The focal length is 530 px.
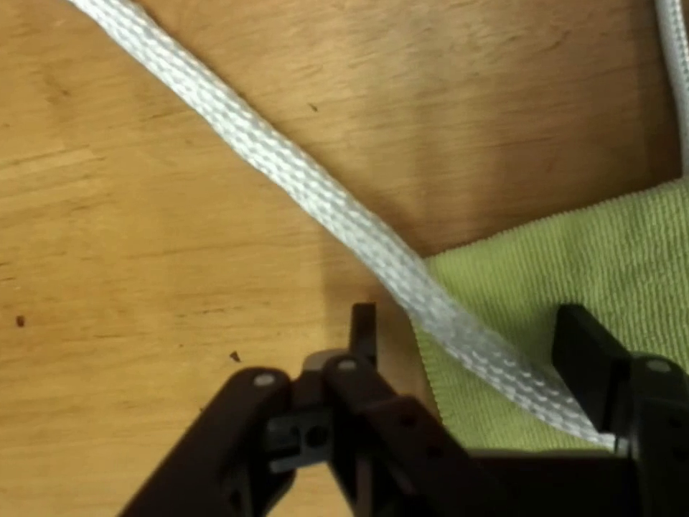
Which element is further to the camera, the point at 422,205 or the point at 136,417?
the point at 136,417

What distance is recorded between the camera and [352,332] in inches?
5.58

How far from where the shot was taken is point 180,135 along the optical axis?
18.7 cm

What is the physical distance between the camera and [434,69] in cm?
16.2

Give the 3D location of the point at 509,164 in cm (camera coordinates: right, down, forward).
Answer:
(5.2, -2.9, 16.3)

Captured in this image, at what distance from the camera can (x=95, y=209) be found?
202 millimetres

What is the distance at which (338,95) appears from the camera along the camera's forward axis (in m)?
0.171

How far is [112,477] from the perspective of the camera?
228mm

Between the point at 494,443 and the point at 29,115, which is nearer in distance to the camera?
the point at 494,443

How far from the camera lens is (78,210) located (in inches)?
8.01

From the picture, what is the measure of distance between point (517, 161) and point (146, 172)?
12.9cm

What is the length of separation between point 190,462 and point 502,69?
135mm

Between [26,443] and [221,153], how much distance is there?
15.8 cm

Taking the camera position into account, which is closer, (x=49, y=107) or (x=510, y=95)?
(x=510, y=95)

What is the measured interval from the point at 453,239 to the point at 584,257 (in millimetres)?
40

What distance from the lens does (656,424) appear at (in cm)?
9.2

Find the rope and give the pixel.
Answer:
(269,154)

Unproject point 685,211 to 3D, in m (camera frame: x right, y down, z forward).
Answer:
(0.095, -0.013, 0.142)
